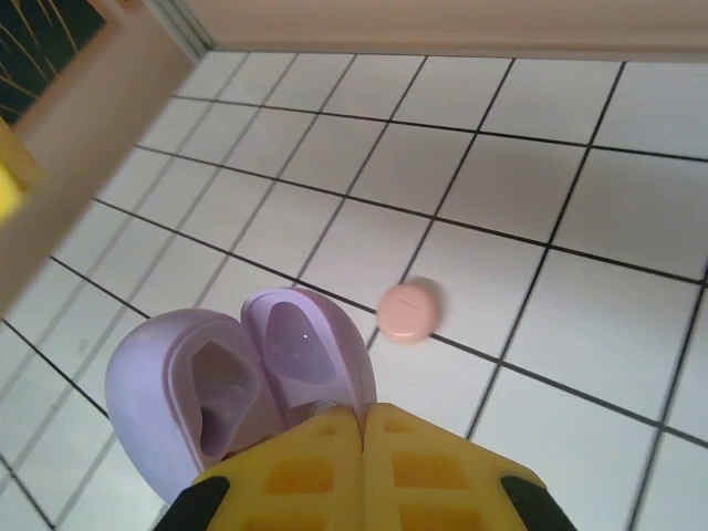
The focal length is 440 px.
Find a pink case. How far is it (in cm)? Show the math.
Position in the image: (202, 384)
Edges: (115, 429), (357, 329)
Size in the image = sqrt((357 - 115)**2 + (429 - 329)**2) = 262 px
Physical size ~ 4.9 cm
Depth = focal length * physical size / size in the image = 440 * 4.9 / 262 = 8.2 cm
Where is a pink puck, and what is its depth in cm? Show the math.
Position in the image: (409, 310)
Edges: (377, 313), (439, 313)
Size in the image = 439 - 377 = 62 px
Physical size ~ 4.8 cm
Depth = focal length * physical size / size in the image = 440 * 4.8 / 62 = 34.1 cm
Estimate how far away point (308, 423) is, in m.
0.08
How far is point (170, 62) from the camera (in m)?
0.73
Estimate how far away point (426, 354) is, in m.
0.34
